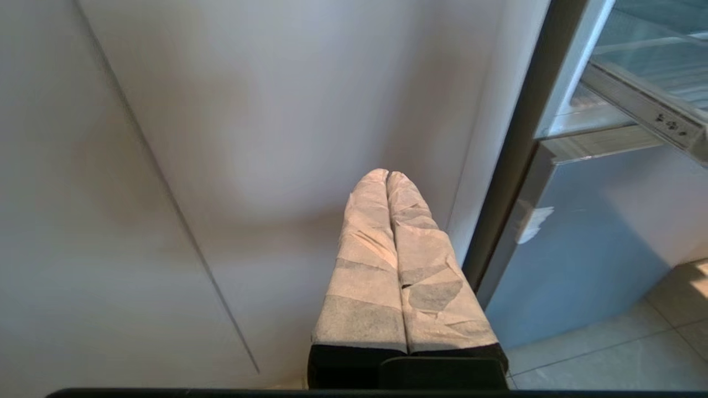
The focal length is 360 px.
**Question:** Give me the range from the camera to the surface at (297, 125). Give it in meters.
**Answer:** 0.458 m.

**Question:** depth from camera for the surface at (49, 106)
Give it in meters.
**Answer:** 0.362 m.

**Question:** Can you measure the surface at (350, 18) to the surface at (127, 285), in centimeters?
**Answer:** 51.6 cm.

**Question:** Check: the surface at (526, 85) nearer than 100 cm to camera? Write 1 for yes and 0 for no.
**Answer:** 1

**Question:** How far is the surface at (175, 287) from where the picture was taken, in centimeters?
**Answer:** 60.4 cm.

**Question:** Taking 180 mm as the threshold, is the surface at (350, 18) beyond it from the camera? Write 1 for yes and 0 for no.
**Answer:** 1

